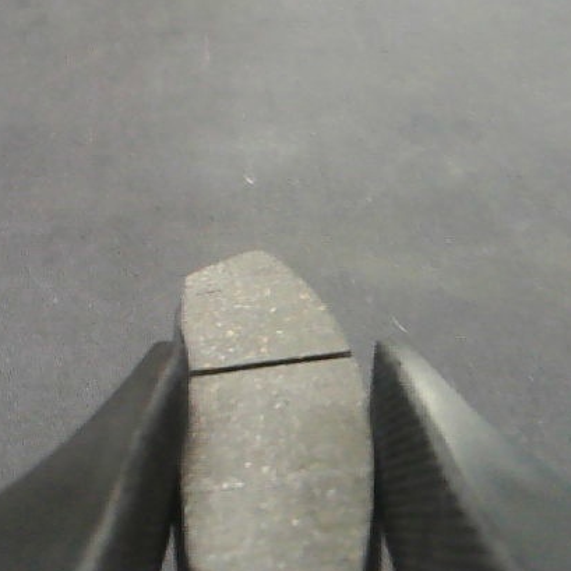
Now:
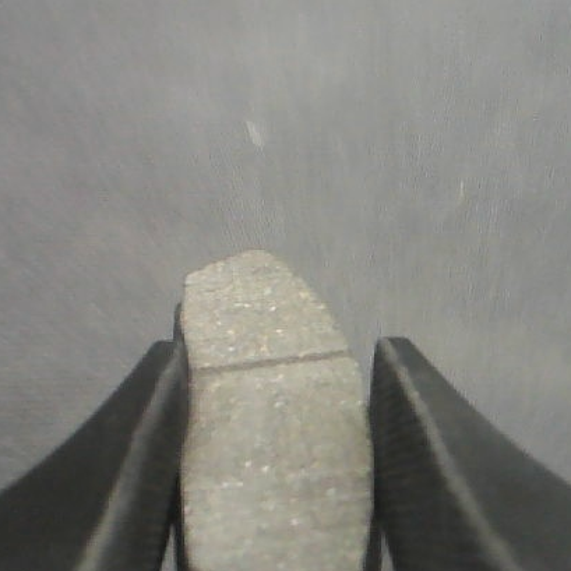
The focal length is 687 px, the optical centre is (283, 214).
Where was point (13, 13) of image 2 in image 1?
[124, 133]
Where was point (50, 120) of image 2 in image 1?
[149, 177]
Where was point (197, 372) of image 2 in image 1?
moved
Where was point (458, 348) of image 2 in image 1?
[384, 262]
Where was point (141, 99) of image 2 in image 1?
[197, 166]
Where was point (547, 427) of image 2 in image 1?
[437, 294]
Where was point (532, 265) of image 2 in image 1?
[423, 225]
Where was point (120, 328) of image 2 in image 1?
[195, 261]
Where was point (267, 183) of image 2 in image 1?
[270, 197]
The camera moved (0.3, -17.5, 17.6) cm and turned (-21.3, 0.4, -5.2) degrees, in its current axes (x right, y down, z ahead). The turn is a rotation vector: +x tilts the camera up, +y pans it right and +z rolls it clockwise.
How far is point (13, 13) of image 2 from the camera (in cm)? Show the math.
Same point in image 1: (124, 133)
Lens distortion: small
Without the rotation = (124, 133) rotated by (21.3, -0.4, 5.2) degrees = (120, -169)
Shift in y = -169 - 13 = -182 px
Pixels from centre = -169 - 214 = -383 px
Depth = (focal length · move down - pixels from centre · move ahead) / shift = (687 · (-17.5) - (-383) · 17.6) / (-182) = (-12022.5 - (-6740.8)) / (-182) = -5281.7 / (-182) = 29.0 cm
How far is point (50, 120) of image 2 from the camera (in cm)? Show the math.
Same point in image 1: (149, 177)
Lens distortion: small
Without the rotation = (149, 177) rotated by (21.3, -0.4, 5.2) degrees = (147, -112)
Shift in y = -112 - 120 = -232 px
Pixels from centre = -112 - 214 = -326 px
Depth = (focal length · move down - pixels from centre · move ahead) / shift = (687 · (-17.5) - (-326) · 17.6) / (-232) = (-12022.5 - (-5737.6)) / (-232) = -6284.9 / (-232) = 27.1 cm
